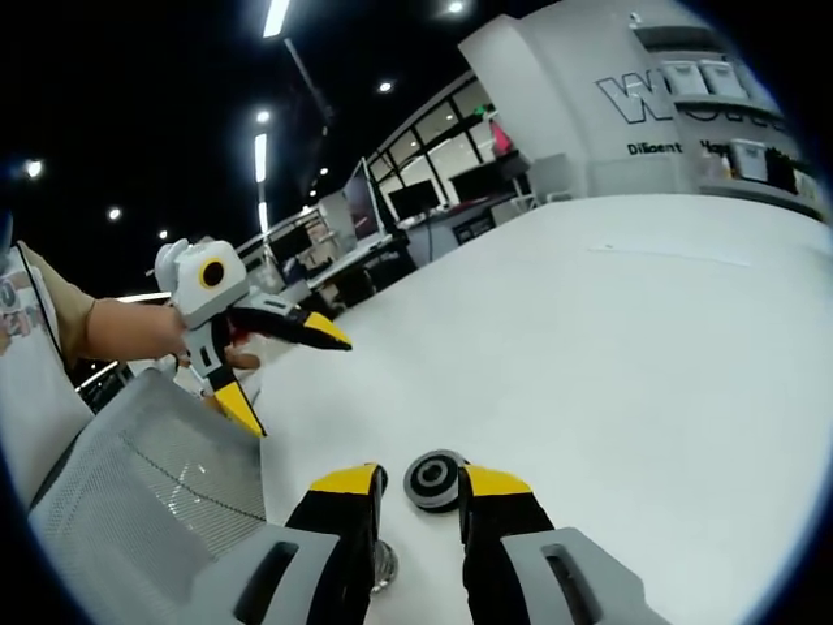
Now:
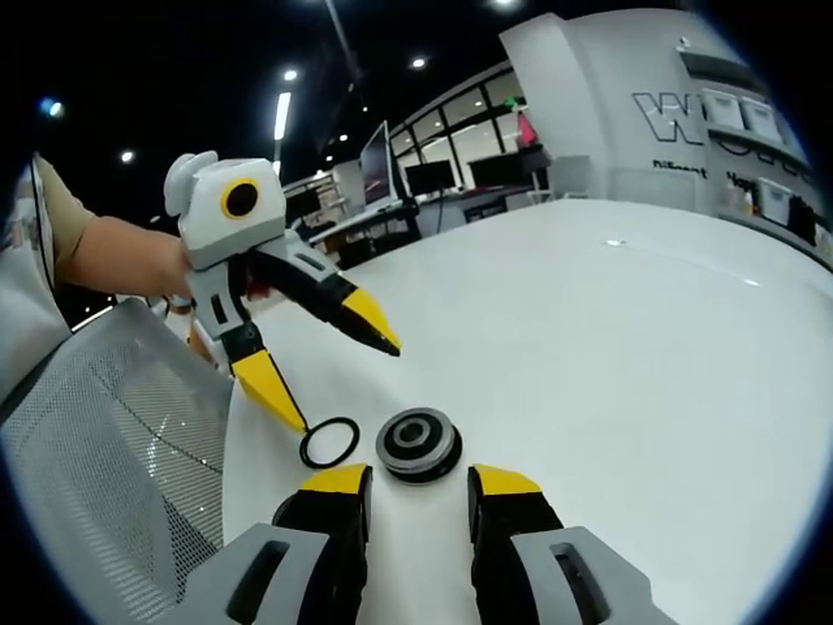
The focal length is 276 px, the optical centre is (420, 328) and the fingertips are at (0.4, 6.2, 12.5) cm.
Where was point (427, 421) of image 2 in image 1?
[444, 461]
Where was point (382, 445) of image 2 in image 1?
[408, 486]
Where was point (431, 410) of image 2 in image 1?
[447, 451]
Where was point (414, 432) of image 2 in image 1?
[435, 473]
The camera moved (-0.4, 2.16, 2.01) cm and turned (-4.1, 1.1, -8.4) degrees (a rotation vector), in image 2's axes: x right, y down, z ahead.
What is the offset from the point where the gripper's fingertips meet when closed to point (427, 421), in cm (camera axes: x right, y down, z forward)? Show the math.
In image 1: (444, 461)
Lens distortion: too large to triangulate
Depth by eye ≈ 14.2 cm
Right of the camera ≈ 0.4 cm
Down from the camera ≈ 5.0 cm
From the fingertips = (right, down, depth) − fingertips = (0.4, 5.0, 14.2) − (0.4, 6.2, 12.5) = (0.0, -1.2, 1.7) cm
If I closed now, would that point be between the fingertips? no
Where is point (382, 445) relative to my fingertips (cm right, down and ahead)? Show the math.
In image 1: (408, 486)
Lens distortion: too large to triangulate
Depth by eye ≈ 13.4 cm
Right of the camera ≈ -2.0 cm
Down from the camera ≈ 6.1 cm
From the fingertips = (right, down, depth) − fingertips = (-2.0, 6.1, 13.4) − (0.4, 6.2, 12.5) = (-2.4, -0.1, 0.9) cm
If I closed now, would that point be between the fingertips? maybe
